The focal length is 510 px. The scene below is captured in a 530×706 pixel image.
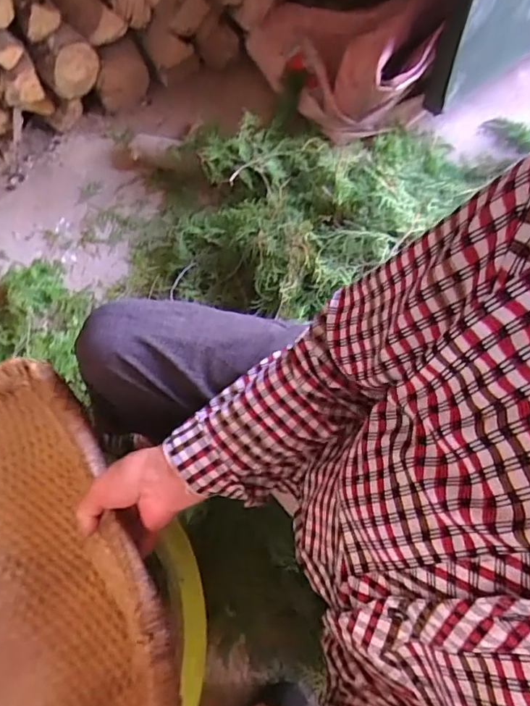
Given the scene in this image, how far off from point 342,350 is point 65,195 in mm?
817

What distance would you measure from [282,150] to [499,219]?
0.795 m

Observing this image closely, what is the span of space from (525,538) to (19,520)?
526 millimetres

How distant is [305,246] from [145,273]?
0.334 meters

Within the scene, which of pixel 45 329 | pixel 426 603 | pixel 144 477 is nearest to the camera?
pixel 426 603

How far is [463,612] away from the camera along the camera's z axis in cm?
25.7

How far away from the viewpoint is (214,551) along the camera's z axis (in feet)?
2.366

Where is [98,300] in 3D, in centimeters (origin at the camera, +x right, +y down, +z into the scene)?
(-30.4, -9.5, 93.0)

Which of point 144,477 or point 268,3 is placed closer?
point 144,477

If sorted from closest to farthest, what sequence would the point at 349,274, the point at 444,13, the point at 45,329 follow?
the point at 349,274 < the point at 45,329 < the point at 444,13

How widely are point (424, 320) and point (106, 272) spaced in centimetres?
77.8

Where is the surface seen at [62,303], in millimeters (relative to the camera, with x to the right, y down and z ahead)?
(-366, -90, 917)

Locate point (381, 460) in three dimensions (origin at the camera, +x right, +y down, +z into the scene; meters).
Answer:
(0.072, 0.067, 0.321)

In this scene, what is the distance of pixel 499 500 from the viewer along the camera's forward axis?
0.241 meters

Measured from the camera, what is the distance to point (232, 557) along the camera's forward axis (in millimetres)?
723

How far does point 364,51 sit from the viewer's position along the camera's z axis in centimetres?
92.6

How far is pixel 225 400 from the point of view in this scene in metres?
0.451

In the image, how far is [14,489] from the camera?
57.6cm

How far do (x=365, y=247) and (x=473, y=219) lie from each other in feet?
1.683

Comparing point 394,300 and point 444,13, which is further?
point 444,13

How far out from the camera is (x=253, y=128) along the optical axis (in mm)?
906

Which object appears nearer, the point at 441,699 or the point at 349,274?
the point at 441,699

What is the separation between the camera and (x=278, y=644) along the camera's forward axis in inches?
28.24
